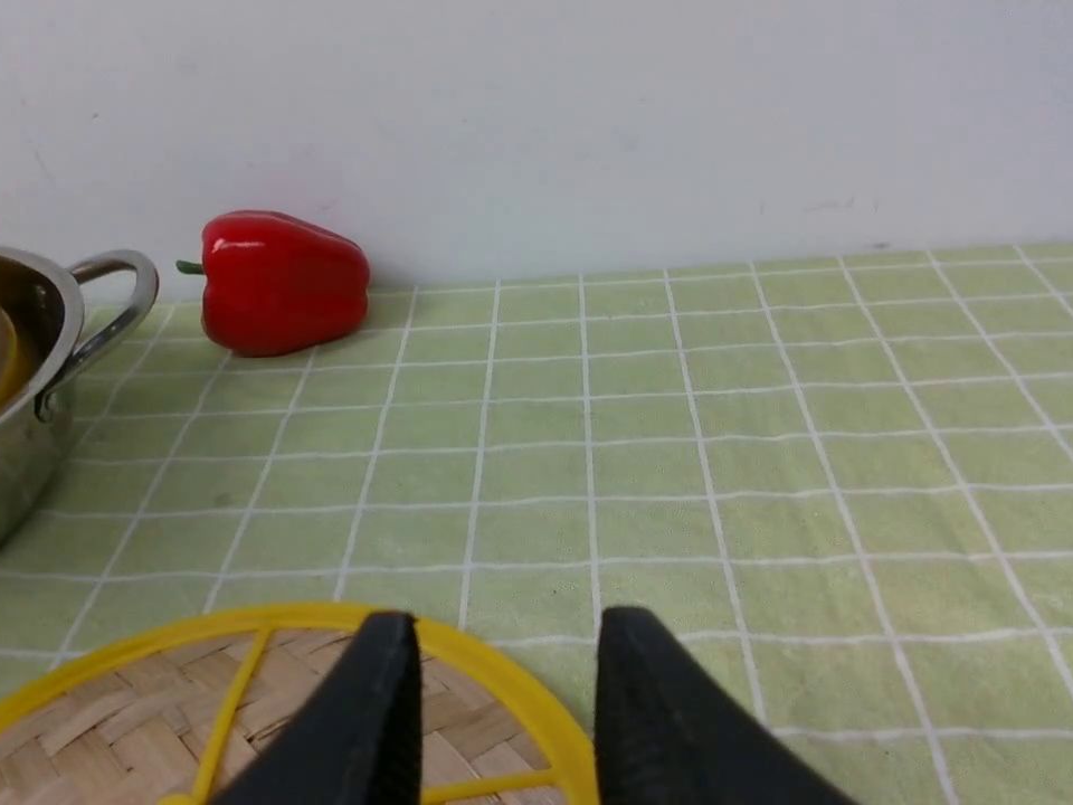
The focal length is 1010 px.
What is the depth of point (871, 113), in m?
0.498
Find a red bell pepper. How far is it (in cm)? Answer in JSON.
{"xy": [287, 272], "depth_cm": 48.7}
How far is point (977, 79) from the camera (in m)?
0.483
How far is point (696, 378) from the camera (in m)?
0.436
